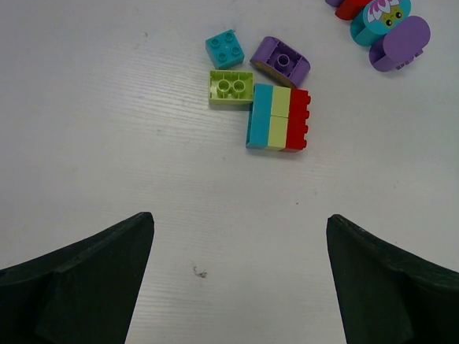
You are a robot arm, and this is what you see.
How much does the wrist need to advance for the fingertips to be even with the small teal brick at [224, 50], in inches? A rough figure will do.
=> Around 9 in.
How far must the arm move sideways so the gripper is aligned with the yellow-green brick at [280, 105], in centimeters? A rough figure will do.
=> Right by 4 cm.
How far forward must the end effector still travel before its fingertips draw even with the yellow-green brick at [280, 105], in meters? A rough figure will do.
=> Around 0.18 m.
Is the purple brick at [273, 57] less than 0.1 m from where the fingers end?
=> No.
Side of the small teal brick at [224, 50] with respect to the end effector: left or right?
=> Left.
